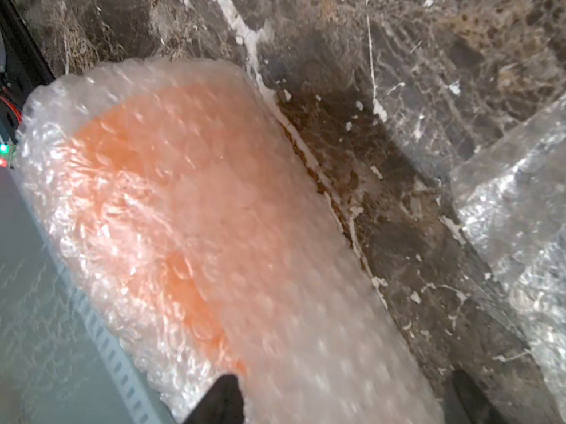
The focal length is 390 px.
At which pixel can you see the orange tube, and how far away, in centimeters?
(210,220), 13.9 centimeters

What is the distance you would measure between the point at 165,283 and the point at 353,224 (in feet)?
0.288

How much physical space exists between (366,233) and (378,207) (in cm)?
1.4

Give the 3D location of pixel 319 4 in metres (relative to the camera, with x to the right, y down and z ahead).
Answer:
(0.017, -0.090, 0.171)

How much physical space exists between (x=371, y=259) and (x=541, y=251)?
0.242 ft

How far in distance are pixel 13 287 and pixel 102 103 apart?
42.0 cm

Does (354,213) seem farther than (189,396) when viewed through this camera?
Yes

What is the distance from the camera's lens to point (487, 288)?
149 mm

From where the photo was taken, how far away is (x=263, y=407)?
0.420 feet

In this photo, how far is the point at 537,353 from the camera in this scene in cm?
13.8

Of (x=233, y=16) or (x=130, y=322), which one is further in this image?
(x=233, y=16)

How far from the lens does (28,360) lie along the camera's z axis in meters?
0.486

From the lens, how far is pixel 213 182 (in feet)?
0.465

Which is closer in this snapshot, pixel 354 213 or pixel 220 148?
pixel 220 148

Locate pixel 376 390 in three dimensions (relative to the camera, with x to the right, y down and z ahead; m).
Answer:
(0.034, 0.059, 0.139)

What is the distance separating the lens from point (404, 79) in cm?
15.3

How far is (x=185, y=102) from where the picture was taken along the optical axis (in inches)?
5.63

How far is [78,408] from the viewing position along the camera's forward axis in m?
0.425
